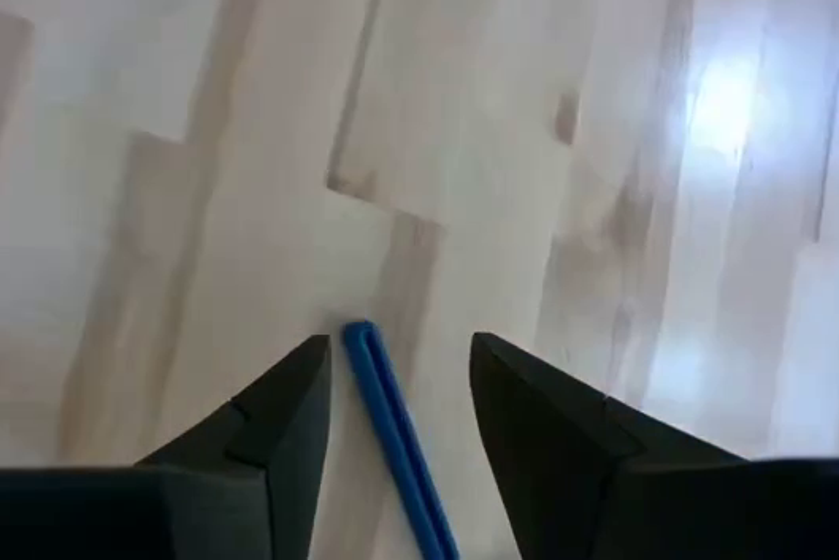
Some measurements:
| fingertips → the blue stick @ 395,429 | 6cm |
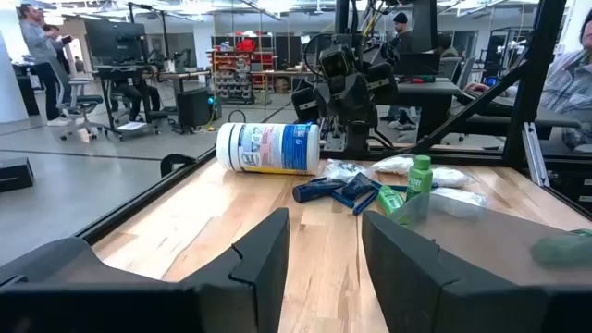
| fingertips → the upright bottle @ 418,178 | 28cm |
